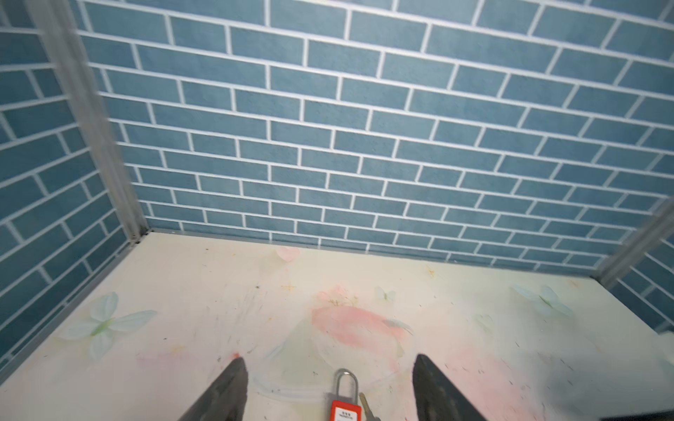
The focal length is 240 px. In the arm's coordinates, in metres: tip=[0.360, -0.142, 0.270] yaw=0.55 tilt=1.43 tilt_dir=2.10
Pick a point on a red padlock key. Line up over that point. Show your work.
Red padlock key: at (366, 402)
Where the gripper would land: below the picture
Error right in the picture: about 0.102 m
Error up in the picture: about 0.095 m
Picture right, in the arm's axes = (cos(yaw), sin(yaw)) = (cos(0.55), sin(0.55)) = (0.853, 0.523)
Picture up, in the arm's axes = (-sin(yaw), cos(yaw)) = (-0.523, 0.853)
Move = error right * picture right + error up * picture up = 0.102 * (0.853, 0.523) + 0.095 * (-0.523, 0.853) = (0.037, 0.134) m
Goal = tip + move = (0.360, -0.142) + (0.037, 0.134) = (0.397, -0.008) m
Length of the move = sqrt(0.037^2 + 0.134^2) = 0.139 m
Lined up before the move (within 0.02 m)? 0.139 >= 0.02, so no
